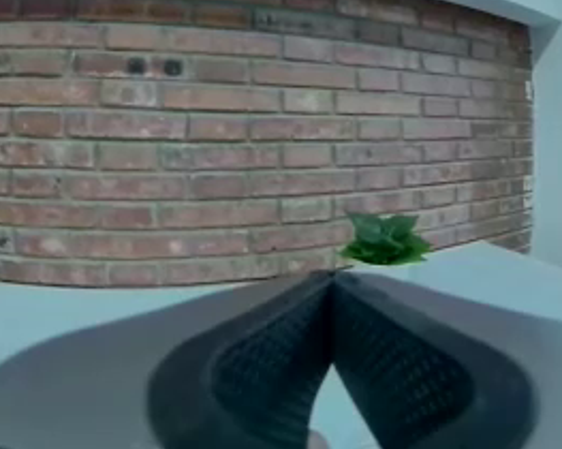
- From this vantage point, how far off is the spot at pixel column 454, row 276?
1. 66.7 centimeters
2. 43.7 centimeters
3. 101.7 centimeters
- 1
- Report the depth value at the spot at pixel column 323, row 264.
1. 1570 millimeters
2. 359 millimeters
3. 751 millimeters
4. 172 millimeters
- 3
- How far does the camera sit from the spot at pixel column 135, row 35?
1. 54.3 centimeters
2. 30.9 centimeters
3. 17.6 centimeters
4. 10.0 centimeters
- 1
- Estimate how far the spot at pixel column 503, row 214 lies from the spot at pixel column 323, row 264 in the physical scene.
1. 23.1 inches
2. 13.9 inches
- 1
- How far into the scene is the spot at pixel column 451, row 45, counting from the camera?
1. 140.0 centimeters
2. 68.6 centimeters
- 2
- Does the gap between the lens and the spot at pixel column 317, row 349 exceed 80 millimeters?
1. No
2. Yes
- 2
